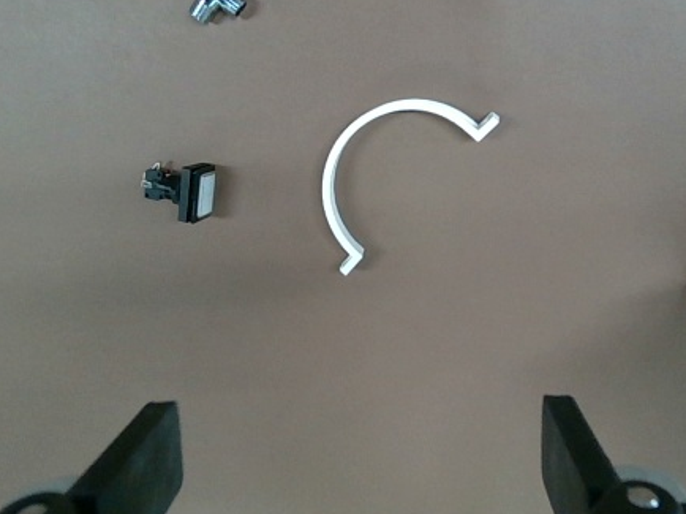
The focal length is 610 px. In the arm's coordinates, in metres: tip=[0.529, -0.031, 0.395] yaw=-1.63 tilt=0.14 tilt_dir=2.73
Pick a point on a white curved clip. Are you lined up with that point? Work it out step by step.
White curved clip: pixel (481, 128)
Going straight down, the gripper lands at: (412, 152)
Offset right in the image ≈ 0.061 m
Offset up in the image ≈ 0.023 m
Image right, in the arm's axes = (cos(yaw), sin(yaw)) = (cos(-1.63), sin(-1.63)) = (-0.059, -0.998)
Image up, in the arm's axes = (-sin(yaw), cos(yaw)) = (0.998, -0.059)
Move = offset right × image right + offset up × image up = 0.061 × (-0.059, -0.998) + 0.023 × (0.998, -0.059) = (0.019, -0.062) m
Target = tip + move = (0.529, -0.031) + (0.019, -0.062) = (0.548, -0.093) m
Length of the move = √(0.019² + (-0.062)²) = 0.065 m
Lined up (within 0.02 m)? 0.065 ≥ 0.02, so no
